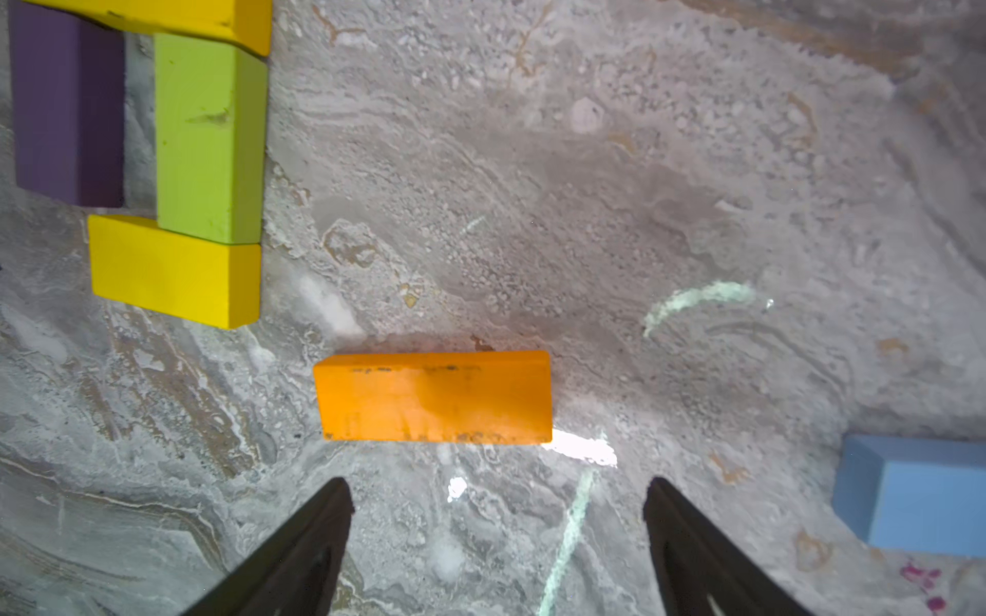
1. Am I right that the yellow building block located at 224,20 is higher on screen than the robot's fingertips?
yes
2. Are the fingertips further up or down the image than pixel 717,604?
up
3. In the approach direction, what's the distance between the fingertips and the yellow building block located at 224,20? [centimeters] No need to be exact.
7 cm
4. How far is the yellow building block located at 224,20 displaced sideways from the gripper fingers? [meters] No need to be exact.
left 0.09 m
